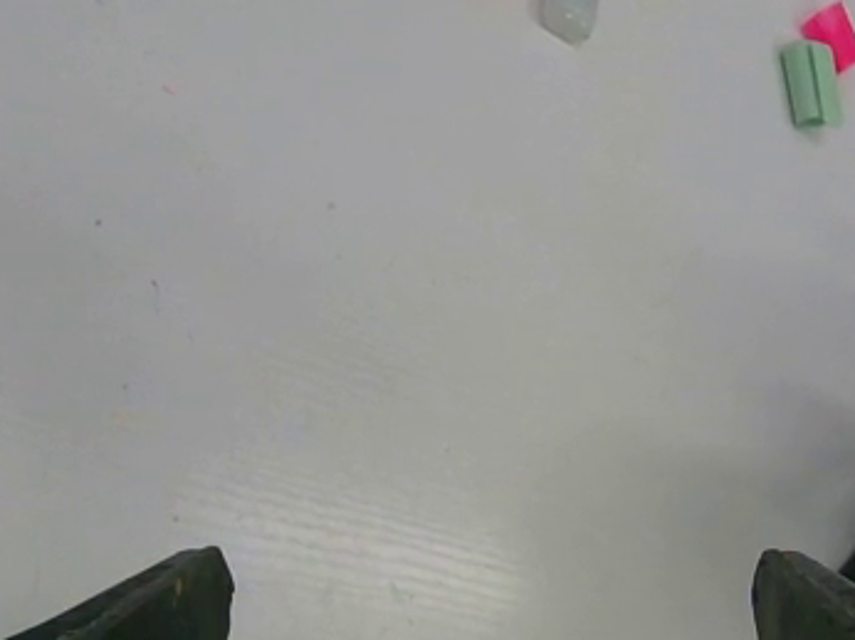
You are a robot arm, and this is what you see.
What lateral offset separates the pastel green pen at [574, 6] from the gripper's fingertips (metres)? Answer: Right 0.026 metres.
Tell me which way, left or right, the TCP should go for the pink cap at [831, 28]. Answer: Right.
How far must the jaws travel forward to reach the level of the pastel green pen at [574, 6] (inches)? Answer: ~12.2 inches.
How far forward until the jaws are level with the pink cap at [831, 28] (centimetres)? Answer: ~39.2 centimetres.
